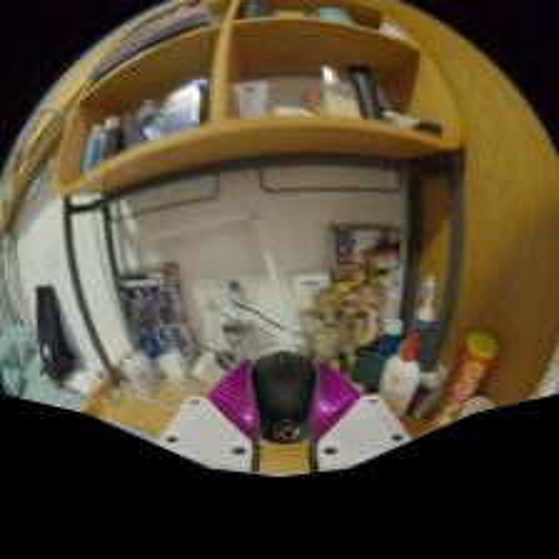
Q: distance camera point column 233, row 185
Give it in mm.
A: Its depth is about 504 millimetres.
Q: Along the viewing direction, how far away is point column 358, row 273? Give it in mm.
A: Approximately 502 millimetres.
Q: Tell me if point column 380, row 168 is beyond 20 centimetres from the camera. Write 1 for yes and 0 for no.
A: 1
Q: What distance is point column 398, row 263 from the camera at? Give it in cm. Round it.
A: About 49 centimetres.
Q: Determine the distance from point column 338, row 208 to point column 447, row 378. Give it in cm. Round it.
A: About 52 centimetres.
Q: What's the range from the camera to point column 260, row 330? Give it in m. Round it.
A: It's about 0.63 metres away.
